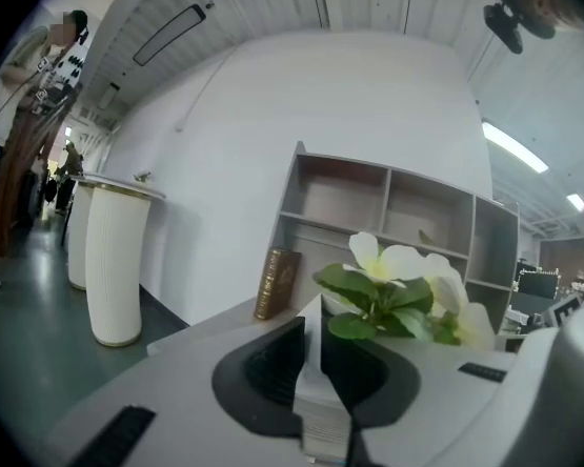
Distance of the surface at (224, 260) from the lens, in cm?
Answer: 71.0 centimeters
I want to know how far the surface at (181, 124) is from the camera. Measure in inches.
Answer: 39.9 inches
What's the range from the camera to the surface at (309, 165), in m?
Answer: 0.559 meters
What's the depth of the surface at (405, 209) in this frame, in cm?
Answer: 49.9 centimeters
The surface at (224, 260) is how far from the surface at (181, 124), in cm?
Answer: 118.1 centimeters
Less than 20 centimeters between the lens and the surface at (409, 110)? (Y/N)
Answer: N
